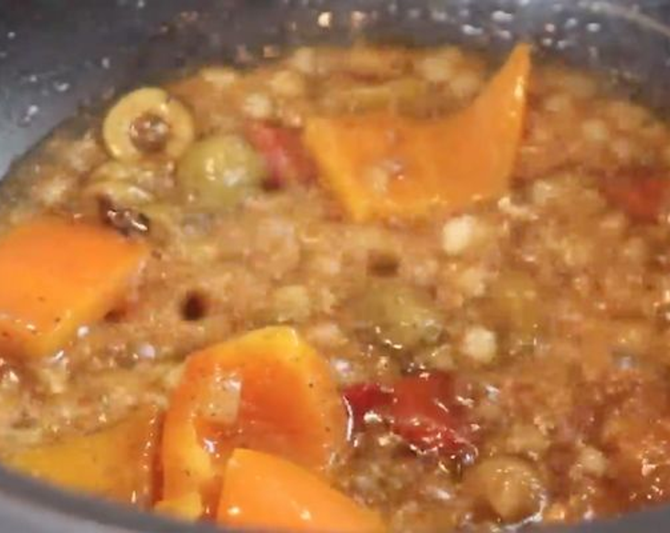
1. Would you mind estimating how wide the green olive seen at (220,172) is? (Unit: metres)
0.017 metres
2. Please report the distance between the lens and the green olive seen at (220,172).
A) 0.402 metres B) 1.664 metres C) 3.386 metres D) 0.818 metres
A) 0.402 metres
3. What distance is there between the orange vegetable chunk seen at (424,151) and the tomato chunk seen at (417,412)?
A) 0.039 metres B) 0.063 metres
B) 0.063 metres
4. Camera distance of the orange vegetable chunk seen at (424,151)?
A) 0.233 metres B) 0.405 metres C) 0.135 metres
B) 0.405 metres
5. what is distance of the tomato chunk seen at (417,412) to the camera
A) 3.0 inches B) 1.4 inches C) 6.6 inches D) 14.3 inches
D) 14.3 inches
